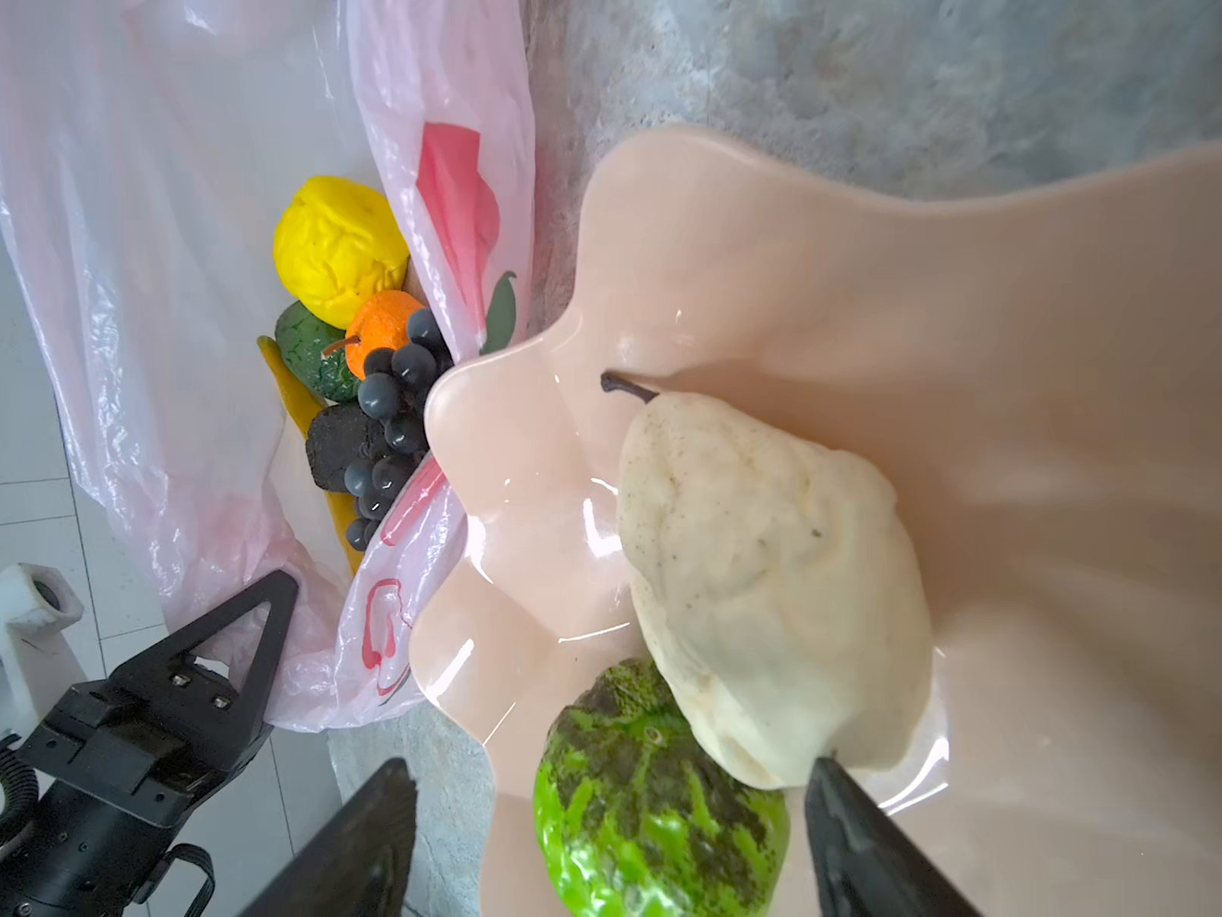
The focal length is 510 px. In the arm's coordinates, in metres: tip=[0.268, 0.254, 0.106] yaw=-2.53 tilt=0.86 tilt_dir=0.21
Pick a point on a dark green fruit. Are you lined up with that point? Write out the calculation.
Dark green fruit: at (661, 838)
Spot straight below the gripper: (815, 633)
Error right in the image ≈ -0.005 m
Error up in the image ≈ -0.027 m
Image right, in the arm's axes = (cos(yaw), sin(yaw)) = (cos(-2.53), sin(-2.53)) = (-0.819, -0.574)
Image up, in the arm's axes = (-sin(yaw), cos(yaw)) = (0.574, -0.819)
Move = error right * image right + error up * image up = -0.005 * (-0.819, -0.574) + (-0.027) * (0.574, -0.819) = (-0.011, 0.025) m
Target = tip + move = (0.268, 0.254) + (-0.011, 0.025) = (0.257, 0.279) m
Length of the move = sqrt((-0.011)^2 + 0.025^2) = 0.027 m
Lined up (within 0.02 m)? 0.027 >= 0.02, so no
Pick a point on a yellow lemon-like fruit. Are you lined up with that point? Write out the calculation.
Yellow lemon-like fruit: at (340, 253)
Spot straight below the gripper: (815, 633)
Error right in the image ≈ -0.238 m
Error up in the image ≈ 0.135 m
Image right, in the arm's axes = (cos(yaw), sin(yaw)) = (cos(-2.53), sin(-2.53)) = (-0.819, -0.574)
Image up, in the arm's axes = (-sin(yaw), cos(yaw)) = (0.574, -0.819)
Move = error right * image right + error up * image up = -0.238 * (-0.819, -0.574) + 0.135 * (0.574, -0.819) = (0.272, 0.026) m
Target = tip + move = (0.268, 0.254) + (0.272, 0.026) = (0.540, 0.280) m
Length of the move = sqrt(0.272^2 + 0.026^2) = 0.273 m
Lined up (within 0.02 m)? 0.273 >= 0.02, so no
